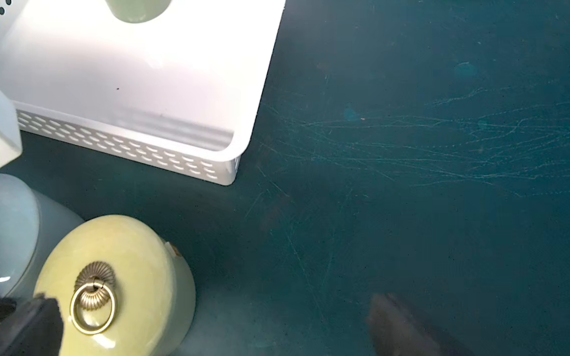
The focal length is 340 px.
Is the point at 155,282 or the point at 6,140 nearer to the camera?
the point at 6,140

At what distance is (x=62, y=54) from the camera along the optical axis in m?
0.324

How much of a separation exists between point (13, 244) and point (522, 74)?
0.449 metres

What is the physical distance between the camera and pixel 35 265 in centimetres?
18.6

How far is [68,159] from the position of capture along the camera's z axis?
0.947 feet

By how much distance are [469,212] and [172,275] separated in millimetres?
242

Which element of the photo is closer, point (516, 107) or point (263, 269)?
point (263, 269)

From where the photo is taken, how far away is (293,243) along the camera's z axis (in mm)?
289

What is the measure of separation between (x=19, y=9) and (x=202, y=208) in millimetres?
333

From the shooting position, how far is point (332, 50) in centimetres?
36.0

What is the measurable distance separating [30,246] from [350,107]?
0.932ft

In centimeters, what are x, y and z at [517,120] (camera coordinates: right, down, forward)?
(20.0, -5.1, 35.1)

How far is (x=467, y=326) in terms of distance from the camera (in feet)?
0.938

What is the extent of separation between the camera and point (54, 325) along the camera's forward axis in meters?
0.087

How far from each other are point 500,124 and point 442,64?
7.2 centimetres

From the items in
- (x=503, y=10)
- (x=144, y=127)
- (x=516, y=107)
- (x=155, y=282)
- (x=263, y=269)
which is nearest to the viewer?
(x=155, y=282)

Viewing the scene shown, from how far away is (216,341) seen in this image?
259 mm

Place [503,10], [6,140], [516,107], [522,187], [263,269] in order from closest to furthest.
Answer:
[6,140]
[263,269]
[522,187]
[516,107]
[503,10]

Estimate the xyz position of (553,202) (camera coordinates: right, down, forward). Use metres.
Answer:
(0.205, 0.014, 0.326)

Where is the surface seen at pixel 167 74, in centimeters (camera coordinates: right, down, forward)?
(-12.4, -10.2, 33.0)

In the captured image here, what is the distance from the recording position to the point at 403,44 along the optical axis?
0.370 meters

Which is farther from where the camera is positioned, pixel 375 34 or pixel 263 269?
pixel 375 34

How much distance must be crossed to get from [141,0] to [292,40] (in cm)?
17.0
